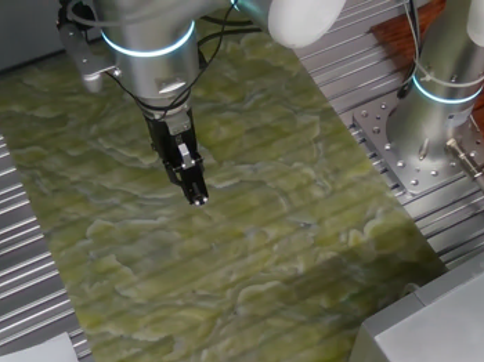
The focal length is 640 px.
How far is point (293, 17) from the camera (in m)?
0.614
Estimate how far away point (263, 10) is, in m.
0.624
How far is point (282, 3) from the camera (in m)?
0.606
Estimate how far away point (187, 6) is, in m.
0.662
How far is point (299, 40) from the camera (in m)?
0.646
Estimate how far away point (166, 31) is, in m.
0.656
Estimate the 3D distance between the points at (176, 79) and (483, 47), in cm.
50.6
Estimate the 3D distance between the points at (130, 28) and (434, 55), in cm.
55.0
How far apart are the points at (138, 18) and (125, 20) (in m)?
0.014
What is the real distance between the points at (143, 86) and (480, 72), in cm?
57.4
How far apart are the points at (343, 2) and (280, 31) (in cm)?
7.8
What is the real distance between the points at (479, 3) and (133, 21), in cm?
49.8
